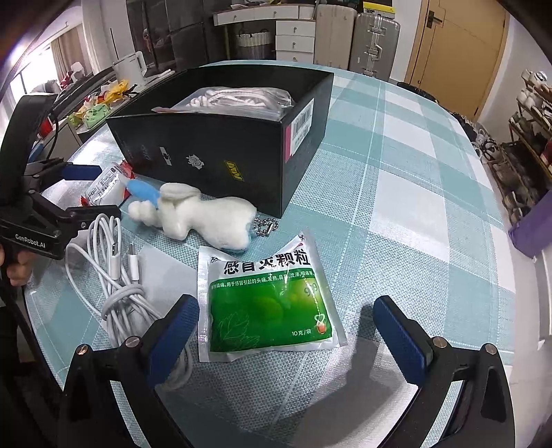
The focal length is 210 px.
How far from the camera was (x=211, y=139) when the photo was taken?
0.342 ft

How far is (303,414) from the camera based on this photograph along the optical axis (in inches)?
3.31

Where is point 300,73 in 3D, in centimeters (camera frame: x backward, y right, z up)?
(-14.7, 1.3, 14.7)

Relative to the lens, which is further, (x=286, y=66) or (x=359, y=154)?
(x=359, y=154)

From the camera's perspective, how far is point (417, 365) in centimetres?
5.8

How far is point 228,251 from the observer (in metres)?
0.13

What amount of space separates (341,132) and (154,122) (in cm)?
18.5

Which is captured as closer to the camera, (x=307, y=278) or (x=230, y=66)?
(x=307, y=278)

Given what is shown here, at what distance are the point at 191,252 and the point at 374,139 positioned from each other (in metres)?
0.22

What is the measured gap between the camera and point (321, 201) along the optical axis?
0.509ft

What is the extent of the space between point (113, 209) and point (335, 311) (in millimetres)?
183

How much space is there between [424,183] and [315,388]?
19.9 cm

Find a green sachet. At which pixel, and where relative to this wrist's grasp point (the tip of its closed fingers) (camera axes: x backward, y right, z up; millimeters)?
(269, 306), offset (27, -10, 2)

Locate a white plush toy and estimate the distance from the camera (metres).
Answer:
(203, 215), 0.122 metres

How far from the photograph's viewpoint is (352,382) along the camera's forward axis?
9.3cm

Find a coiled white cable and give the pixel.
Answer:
(120, 285)

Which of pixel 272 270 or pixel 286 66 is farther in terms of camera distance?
pixel 286 66

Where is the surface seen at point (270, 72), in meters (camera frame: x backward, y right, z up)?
(-0.153, -0.015, 0.156)

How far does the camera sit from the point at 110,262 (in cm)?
9.2

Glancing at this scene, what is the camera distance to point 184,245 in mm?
135
